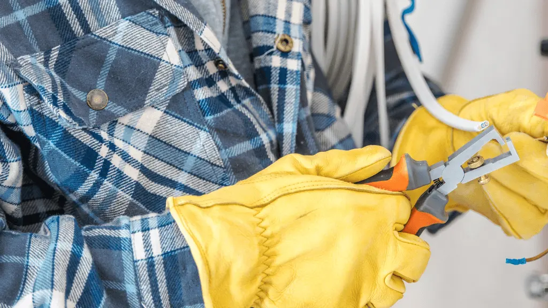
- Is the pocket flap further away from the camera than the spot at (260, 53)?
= no
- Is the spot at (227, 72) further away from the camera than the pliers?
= yes
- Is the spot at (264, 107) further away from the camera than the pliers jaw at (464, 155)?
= yes
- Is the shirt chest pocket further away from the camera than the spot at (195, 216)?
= yes
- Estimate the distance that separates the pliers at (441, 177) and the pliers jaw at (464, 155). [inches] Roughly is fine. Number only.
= 1
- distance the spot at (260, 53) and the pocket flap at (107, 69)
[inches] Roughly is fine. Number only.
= 6
